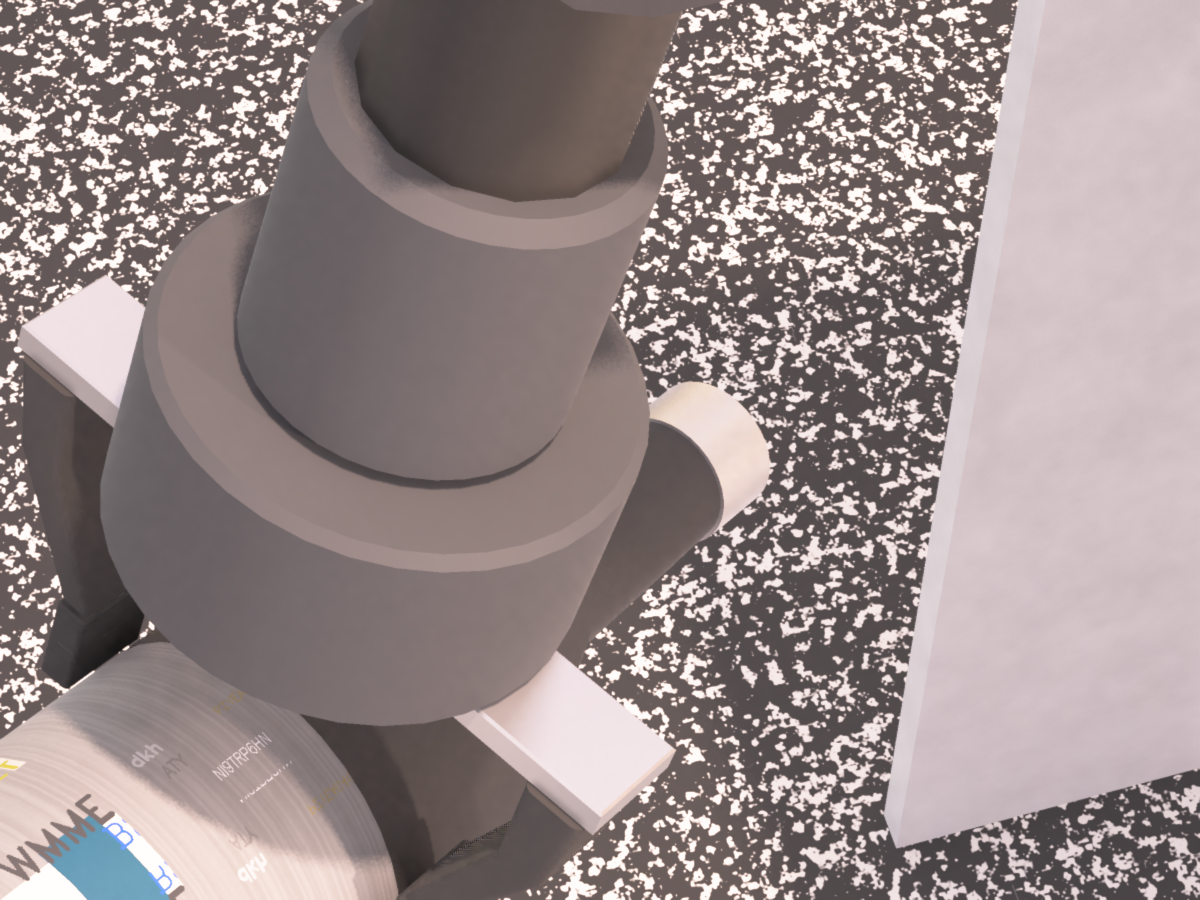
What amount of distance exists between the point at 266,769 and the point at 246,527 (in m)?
0.089

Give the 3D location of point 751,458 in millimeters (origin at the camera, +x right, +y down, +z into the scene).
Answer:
(32, 2, 679)

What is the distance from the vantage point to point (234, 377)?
491 mm

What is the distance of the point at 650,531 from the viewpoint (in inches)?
25.78

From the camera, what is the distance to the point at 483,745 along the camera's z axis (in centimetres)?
58.7

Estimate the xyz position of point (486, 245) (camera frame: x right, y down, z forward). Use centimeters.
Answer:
(-1.6, -2.8, 44.7)

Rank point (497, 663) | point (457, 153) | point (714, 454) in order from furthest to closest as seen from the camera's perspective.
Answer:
point (714, 454)
point (497, 663)
point (457, 153)

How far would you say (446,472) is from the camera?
48.4 cm

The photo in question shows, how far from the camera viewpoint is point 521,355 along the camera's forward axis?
0.467 m

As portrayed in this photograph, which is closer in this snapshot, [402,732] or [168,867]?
[168,867]

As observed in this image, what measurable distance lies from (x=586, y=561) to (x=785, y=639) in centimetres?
123.9

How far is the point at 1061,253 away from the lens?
1.242 metres

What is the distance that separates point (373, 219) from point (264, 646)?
0.260ft

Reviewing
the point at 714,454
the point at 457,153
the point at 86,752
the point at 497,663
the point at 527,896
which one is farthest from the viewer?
the point at 527,896

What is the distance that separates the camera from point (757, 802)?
168.3 cm

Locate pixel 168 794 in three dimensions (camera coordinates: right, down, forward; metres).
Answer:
(-0.073, 0.059, 0.546)

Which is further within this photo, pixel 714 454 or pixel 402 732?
pixel 714 454

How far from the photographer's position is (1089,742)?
1.627 m

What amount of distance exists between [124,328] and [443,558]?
9.9 centimetres

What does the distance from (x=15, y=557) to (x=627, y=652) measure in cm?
34.1

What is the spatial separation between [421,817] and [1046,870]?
1.128 meters

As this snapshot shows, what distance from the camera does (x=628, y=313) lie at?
1.852 meters

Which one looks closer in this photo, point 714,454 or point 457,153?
point 457,153
